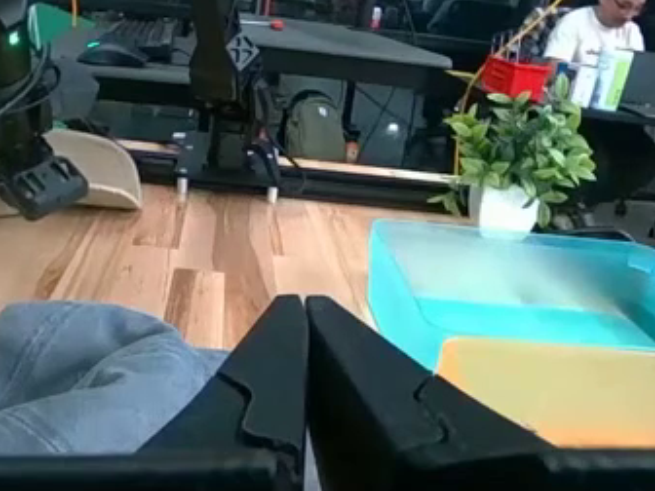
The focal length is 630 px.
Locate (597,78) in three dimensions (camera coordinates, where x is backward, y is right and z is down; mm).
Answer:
(-2465, 992, -625)

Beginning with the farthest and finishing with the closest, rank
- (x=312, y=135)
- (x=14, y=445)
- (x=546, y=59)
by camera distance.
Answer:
(x=312, y=135) > (x=546, y=59) > (x=14, y=445)

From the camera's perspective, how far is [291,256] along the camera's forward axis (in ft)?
2.001

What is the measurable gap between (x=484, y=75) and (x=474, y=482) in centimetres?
267.8

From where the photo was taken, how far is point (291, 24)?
1.516 meters

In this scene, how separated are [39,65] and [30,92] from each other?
0.071ft

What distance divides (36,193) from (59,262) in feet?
0.255

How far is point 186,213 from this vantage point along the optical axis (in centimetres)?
66.7

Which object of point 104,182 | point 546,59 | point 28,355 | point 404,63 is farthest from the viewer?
point 546,59

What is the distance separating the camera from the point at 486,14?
3719 millimetres

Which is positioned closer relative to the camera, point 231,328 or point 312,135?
point 231,328

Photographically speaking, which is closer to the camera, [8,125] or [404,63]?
[8,125]

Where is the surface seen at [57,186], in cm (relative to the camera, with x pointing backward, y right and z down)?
(-47.2, -21.1, -4.6)

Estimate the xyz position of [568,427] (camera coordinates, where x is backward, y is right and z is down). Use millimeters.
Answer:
(-404, 141, 108)

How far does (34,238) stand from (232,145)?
0.905 feet

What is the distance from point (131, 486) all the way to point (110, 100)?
1090 millimetres

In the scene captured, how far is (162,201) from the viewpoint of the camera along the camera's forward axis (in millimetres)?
686

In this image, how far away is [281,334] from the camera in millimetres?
88

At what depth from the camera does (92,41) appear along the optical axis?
1104 millimetres

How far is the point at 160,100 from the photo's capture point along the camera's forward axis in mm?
1051

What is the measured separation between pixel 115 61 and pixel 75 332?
82.8 cm

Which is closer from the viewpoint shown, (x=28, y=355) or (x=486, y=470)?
(x=486, y=470)

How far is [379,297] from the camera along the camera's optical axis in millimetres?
508
